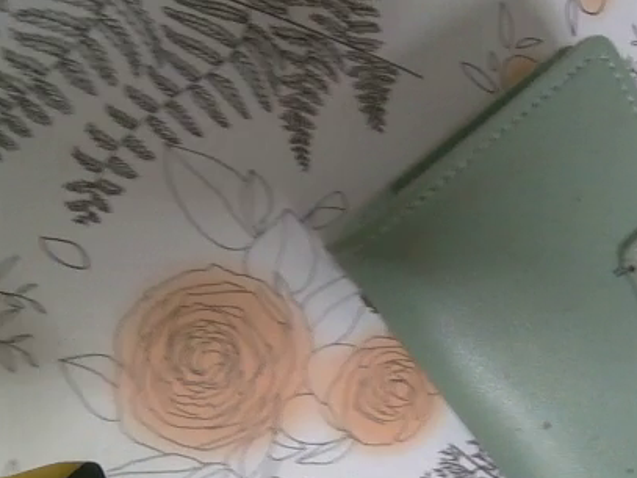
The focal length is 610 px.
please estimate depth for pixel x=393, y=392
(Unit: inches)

About 5.6 in

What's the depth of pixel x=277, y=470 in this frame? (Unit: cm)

About 13.4 cm

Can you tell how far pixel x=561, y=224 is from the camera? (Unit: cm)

About 12.7 cm

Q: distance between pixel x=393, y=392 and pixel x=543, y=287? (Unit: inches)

About 1.7 in

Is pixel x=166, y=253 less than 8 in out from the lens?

Yep

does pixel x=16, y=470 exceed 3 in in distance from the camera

Yep

